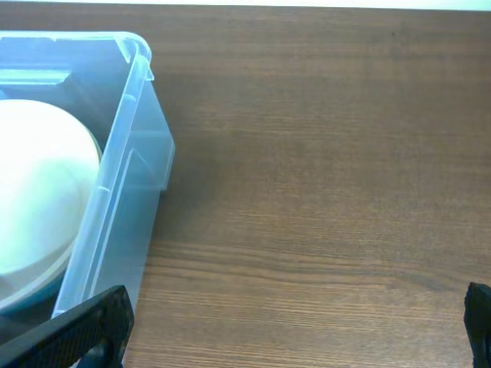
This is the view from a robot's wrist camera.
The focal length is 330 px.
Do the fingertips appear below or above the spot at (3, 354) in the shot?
In the shot, the fingertips are above the spot at (3, 354).
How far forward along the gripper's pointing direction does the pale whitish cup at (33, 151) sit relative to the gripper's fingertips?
25.7 cm from the fingertips.
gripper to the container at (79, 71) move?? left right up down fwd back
Travel 21.0 cm to the left, 3.7 cm up and 26.7 cm forward.
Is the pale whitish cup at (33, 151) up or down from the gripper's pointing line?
In the gripper's own frame, the vertical direction toward the pale whitish cup at (33, 151) is down.
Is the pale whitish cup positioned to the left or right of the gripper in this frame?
I'm going with left.
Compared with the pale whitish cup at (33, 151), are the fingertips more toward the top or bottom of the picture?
The fingertips are nearer the bottom of the picture than the pale whitish cup at (33, 151).
